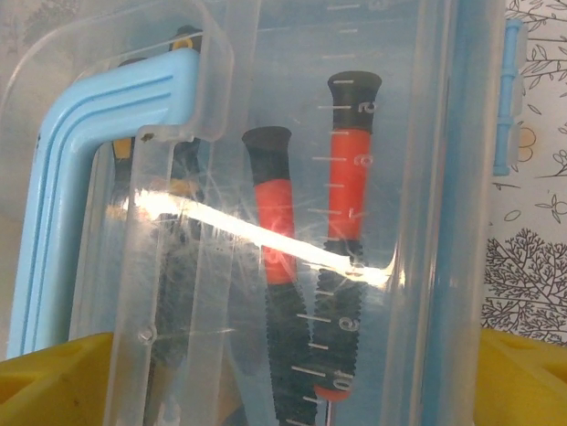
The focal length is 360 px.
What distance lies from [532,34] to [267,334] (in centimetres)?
18.7

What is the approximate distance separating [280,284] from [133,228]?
39 mm

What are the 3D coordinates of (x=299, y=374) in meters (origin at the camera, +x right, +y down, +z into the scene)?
(0.004, 0.041, 0.091)

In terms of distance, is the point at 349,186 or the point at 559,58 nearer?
the point at 349,186

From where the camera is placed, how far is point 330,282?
0.303 feet

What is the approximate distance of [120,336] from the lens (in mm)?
86

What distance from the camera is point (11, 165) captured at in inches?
11.21

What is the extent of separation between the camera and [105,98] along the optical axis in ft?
0.30

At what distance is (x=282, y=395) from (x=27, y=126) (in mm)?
301

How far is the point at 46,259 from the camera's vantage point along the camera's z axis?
0.10 m

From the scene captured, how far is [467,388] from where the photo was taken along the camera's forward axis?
85mm

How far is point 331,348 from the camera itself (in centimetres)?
9.0

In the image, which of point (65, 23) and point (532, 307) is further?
point (65, 23)

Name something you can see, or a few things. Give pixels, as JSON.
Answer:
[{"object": "small blue latch", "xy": [509, 93]}]

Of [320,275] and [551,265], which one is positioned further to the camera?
[551,265]

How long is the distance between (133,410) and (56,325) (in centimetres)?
3.3

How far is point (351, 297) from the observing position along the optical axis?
3.60 inches

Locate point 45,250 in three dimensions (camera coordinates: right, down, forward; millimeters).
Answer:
(-64, 10, 96)
